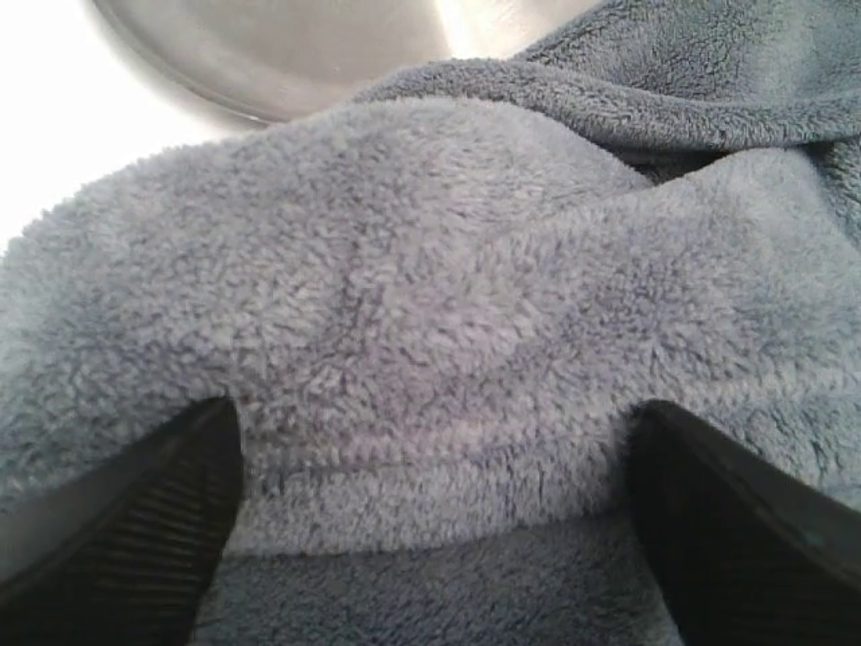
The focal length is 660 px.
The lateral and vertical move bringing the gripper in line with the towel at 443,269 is 0.001 m to the right and 0.039 m up.
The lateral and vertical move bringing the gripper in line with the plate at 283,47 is 0.057 m to the left and 0.073 m up.
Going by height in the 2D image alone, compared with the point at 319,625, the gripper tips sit higher.
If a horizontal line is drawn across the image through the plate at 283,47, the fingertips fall below it.
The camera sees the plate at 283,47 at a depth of 0.261 m.
